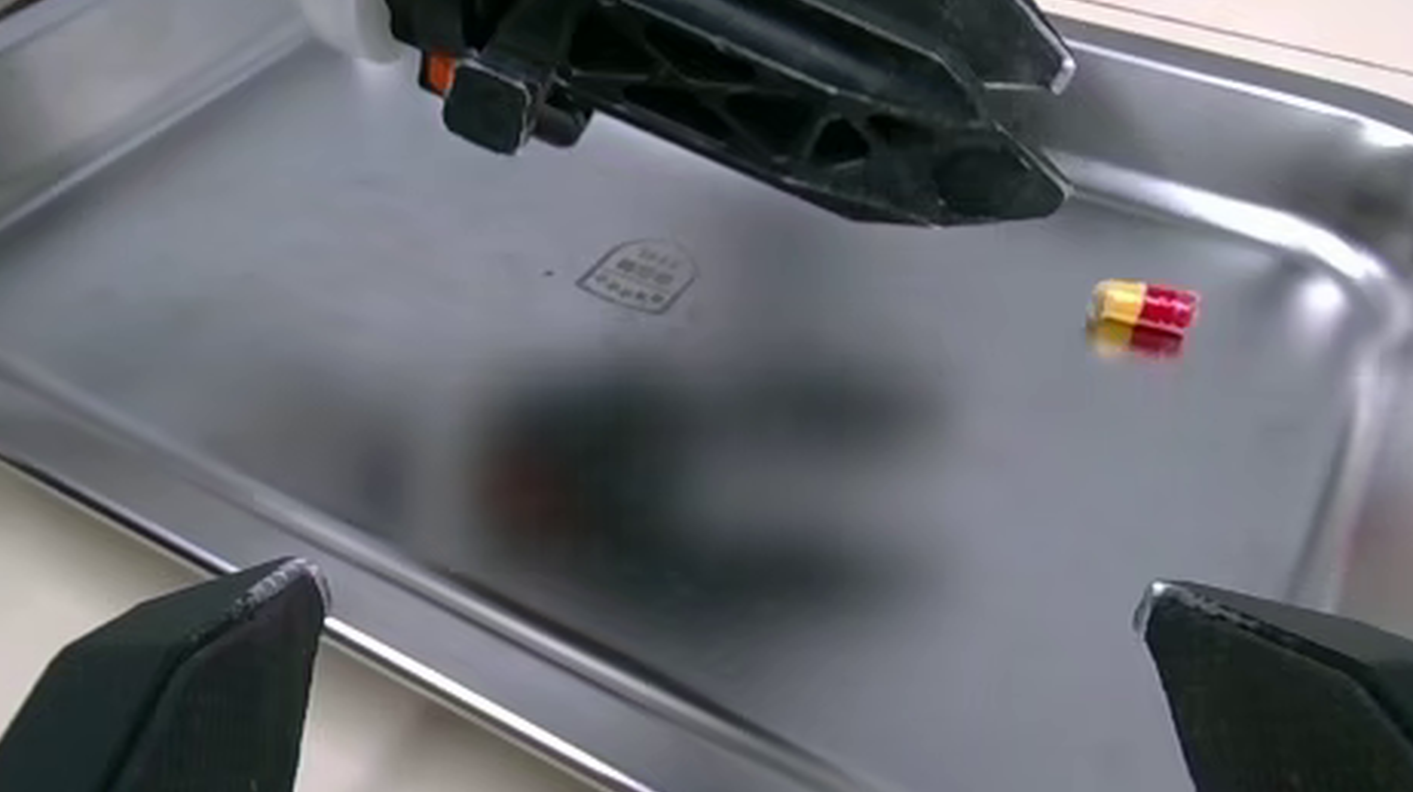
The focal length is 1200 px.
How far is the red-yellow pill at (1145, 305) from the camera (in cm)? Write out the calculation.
Real size ~ 1.9 cm
Endpoints: (1093, 299), (1193, 311)
Size in the image = sqrt((1193 - 1093)**2 + (311 - 299)**2) = 101 px
Depth = focal length * real size / size in the image = 1200 * 1.9 / 101 = 22.6 cm
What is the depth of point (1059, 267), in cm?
24.0
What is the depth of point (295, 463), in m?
0.202
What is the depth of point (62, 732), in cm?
6.8
